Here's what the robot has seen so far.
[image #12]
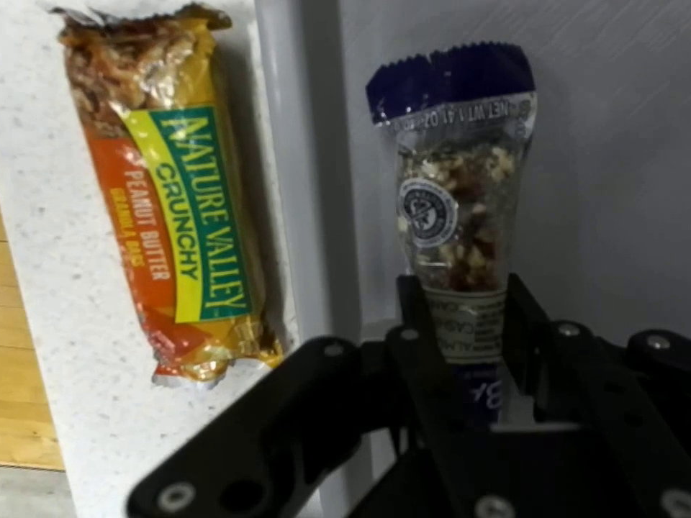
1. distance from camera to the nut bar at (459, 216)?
Looks like 5.6 inches.
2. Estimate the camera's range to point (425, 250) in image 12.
I'd estimate 5.8 inches.
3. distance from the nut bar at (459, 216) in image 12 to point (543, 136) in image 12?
Roughly 1.6 inches in a straight line.
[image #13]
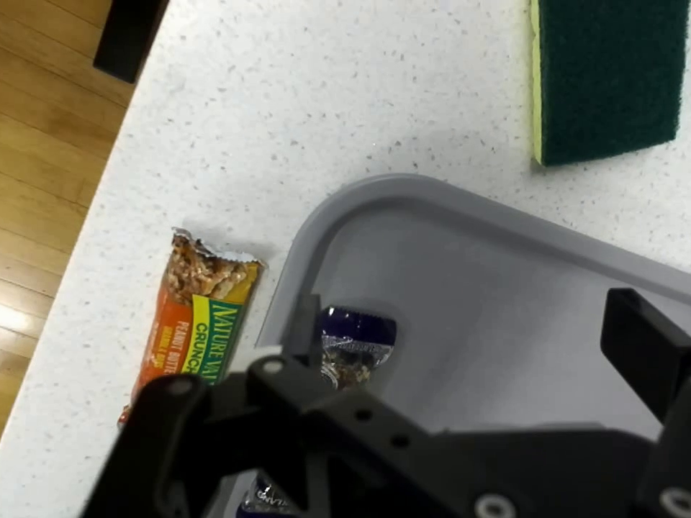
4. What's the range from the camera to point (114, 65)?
It's roughly 38.4 inches from the lens.
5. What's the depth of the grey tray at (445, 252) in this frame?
11.3 inches, roughly.
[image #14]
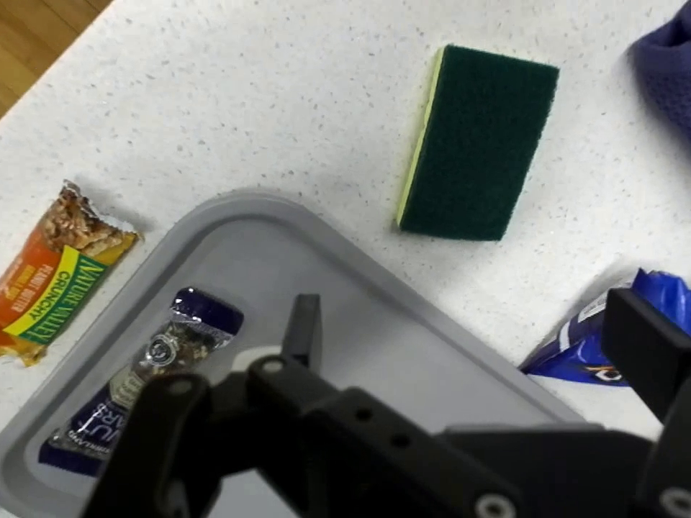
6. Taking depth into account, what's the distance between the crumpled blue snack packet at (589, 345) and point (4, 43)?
Just about 44.4 inches.
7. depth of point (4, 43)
That's 39.4 inches.
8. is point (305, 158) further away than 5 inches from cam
yes
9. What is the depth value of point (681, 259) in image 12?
It's about 6.7 inches away.
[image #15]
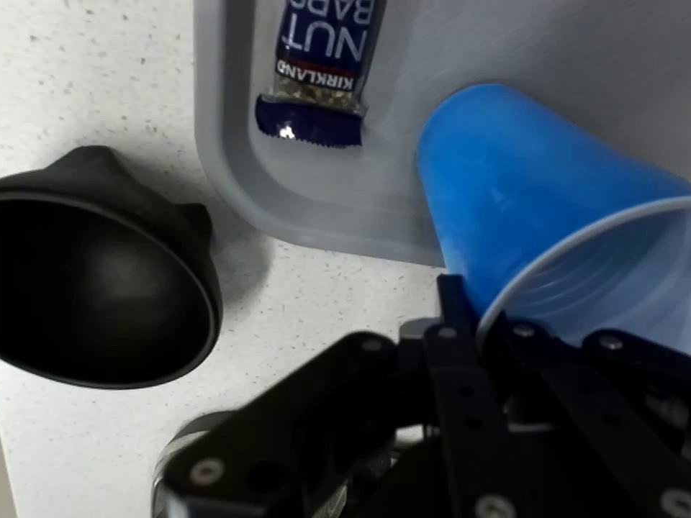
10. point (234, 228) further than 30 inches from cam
no
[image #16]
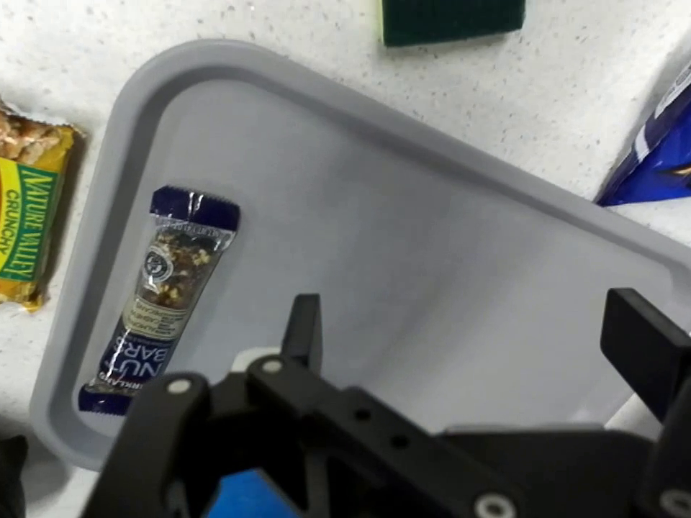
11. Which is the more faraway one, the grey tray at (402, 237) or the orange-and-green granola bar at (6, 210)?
Probably the grey tray.
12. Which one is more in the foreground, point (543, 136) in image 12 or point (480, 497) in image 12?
Looks like point (480, 497) in image 12.
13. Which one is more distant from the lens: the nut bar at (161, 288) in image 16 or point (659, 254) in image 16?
Point (659, 254) in image 16.
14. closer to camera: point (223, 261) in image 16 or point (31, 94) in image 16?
Should be point (31, 94) in image 16.
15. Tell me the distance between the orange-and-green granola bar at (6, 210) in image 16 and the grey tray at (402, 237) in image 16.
roughly 8.2 inches
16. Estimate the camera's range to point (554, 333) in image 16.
I'd say 15.3 inches.
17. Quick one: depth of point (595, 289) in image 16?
Its depth is about 14.6 inches.
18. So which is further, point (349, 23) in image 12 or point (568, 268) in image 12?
Looks like point (568, 268) in image 12.
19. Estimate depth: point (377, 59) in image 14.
Approximately 11.2 inches.
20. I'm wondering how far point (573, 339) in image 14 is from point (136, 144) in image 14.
It comes to 12.3 inches.
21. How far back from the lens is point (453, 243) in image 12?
Around 5.7 inches.
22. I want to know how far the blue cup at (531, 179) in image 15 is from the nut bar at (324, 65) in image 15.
My estimate is 3.8 inches.
